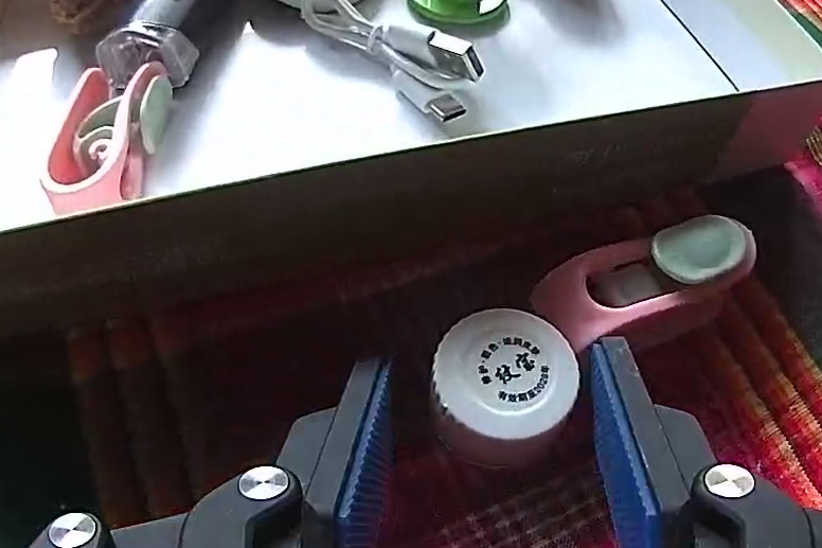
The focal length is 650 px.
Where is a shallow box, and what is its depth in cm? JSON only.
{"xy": [323, 204], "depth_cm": 12.0}
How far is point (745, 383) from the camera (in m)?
0.138
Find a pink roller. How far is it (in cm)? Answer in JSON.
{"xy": [651, 283], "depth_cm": 12.9}
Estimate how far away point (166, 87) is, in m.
0.156
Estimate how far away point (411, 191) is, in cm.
12.8
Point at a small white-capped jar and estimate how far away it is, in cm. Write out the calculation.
Location: (505, 400)
Opposite edges: (430, 387), (579, 387)
Apparent size = 579 - 430 = 149 px
Physical size ≈ 2.7 cm
Depth = focal length * physical size / apparent size = 650 * 2.7 / 149 = 11.8 cm
